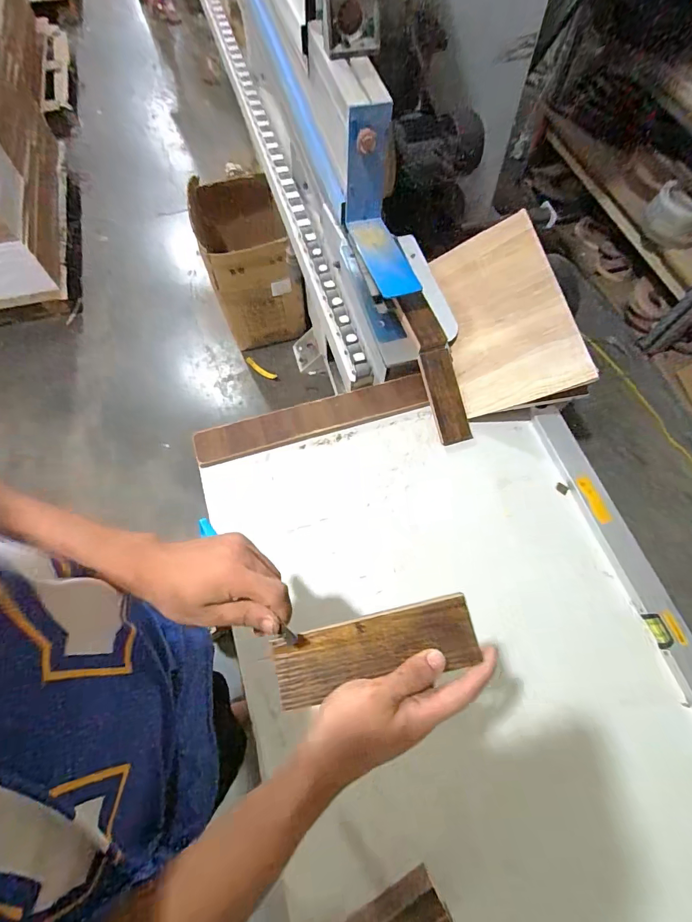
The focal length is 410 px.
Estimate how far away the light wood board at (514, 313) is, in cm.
80.7
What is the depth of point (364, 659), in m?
0.35
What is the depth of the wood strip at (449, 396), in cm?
80.2
